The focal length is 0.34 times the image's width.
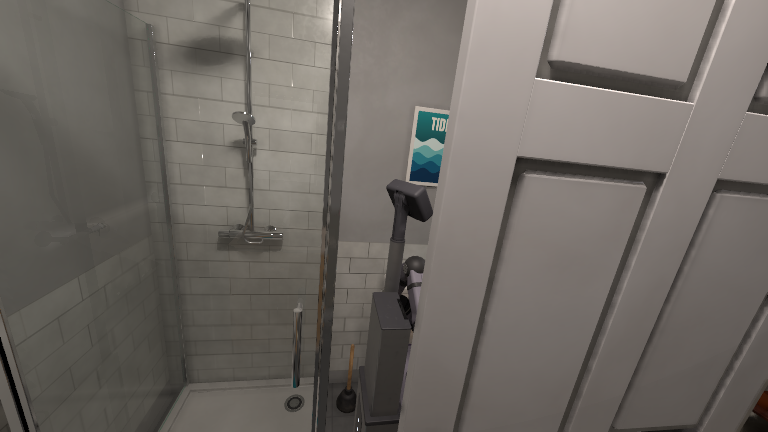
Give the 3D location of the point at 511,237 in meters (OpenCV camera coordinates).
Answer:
(0.210, 0.035, 0.465)

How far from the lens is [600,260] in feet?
1.64

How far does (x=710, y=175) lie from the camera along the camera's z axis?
479mm

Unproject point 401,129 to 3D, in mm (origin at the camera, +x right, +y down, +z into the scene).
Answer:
(90, -447, 1461)

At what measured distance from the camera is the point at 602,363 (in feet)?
1.88

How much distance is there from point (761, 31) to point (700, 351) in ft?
1.99

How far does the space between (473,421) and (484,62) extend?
654 mm

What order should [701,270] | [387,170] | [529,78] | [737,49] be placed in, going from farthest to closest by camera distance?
[387,170] > [701,270] > [737,49] > [529,78]

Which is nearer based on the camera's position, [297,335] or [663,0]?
[663,0]

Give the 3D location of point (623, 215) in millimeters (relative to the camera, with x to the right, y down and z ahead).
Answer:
(407, -1, 480)

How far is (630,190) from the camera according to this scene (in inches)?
18.43

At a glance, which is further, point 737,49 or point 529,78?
point 737,49

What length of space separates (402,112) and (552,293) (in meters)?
1.16

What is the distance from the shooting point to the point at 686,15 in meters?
0.40

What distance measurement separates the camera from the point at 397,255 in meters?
0.96

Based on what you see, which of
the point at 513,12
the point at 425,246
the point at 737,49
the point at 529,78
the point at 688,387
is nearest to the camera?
the point at 513,12

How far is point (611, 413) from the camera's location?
24.52 inches

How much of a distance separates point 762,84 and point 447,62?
1.14m

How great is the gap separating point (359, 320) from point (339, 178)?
51.04 inches

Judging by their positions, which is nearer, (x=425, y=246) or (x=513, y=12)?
(x=513, y=12)

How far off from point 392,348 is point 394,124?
106.3 centimetres

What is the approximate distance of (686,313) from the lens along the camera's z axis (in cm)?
56.8

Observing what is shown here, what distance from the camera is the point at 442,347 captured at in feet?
1.66
